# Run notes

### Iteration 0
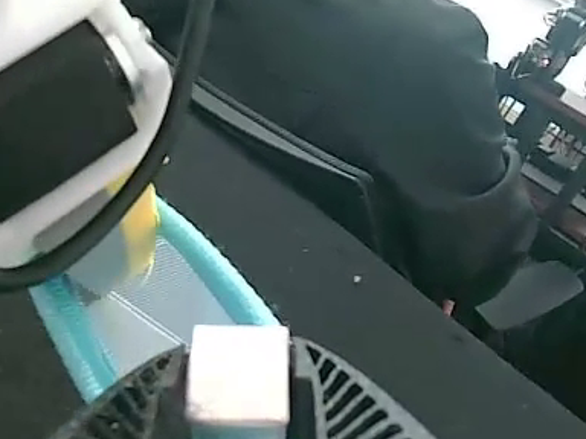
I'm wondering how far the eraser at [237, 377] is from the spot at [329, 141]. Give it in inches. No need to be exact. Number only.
19
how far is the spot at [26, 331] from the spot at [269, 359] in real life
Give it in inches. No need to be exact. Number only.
8
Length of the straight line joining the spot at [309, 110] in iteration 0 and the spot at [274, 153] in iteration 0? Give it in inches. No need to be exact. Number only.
3
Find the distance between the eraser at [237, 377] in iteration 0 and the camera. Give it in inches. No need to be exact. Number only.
5

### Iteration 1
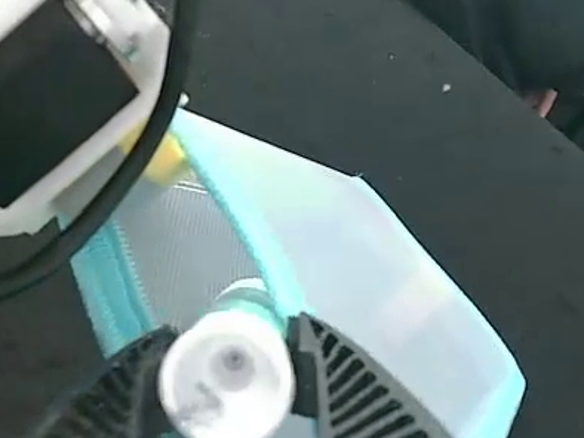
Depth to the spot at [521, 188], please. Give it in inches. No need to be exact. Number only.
15
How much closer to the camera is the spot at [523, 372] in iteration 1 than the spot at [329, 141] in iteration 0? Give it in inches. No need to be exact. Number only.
11
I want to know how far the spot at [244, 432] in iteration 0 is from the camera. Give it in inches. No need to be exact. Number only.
5
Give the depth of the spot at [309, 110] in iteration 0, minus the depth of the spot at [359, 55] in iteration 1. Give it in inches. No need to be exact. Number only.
7
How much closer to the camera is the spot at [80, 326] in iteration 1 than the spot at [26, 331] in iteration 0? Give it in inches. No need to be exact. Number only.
2
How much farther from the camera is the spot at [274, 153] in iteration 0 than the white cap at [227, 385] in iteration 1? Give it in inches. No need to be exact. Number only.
17
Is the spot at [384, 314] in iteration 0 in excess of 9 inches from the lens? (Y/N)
Y
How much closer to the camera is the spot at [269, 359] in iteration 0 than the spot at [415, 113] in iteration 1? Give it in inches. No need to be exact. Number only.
10
